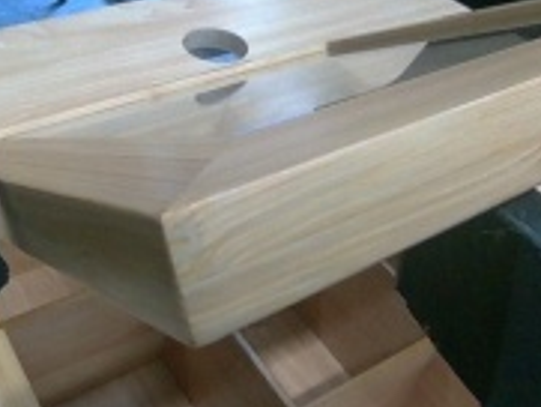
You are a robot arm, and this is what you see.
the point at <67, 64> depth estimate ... 17.0 in.
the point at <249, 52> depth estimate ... 19.1 in.
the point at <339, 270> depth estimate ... 3.0 in.
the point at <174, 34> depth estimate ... 19.1 in.
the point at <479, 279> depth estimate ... 3.5 in.
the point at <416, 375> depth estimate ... 10.0 in.
